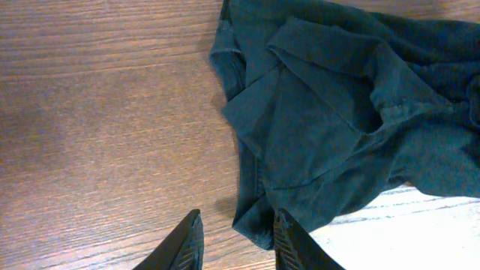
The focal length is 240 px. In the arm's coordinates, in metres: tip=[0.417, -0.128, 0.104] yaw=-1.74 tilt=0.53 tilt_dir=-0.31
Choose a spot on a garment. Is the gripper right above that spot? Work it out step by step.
Garment: at (350, 82)
Where the gripper would land: (228, 184)
Gap right in the image ~ 0.102 m
Gap up in the image ~ 0.088 m
Image right, in the arm's axes = (cos(yaw), sin(yaw)) = (cos(-1.74), sin(-1.74)) = (-0.168, -0.986)
Image up, in the arm's axes = (-sin(yaw), cos(yaw)) = (0.986, -0.168)
Move = gap right * image right + gap up * image up = 0.102 * (-0.168, -0.986) + 0.088 * (0.986, -0.168) = (0.070, -0.115) m
New position = tip + move = (0.417, -0.128) + (0.070, -0.115) = (0.487, -0.243) m
Distance to move = sqrt(0.070**2 + (-0.115)**2) = 0.135 m
Lined up (within 0.02 m)? 0.135 >= 0.02, so no
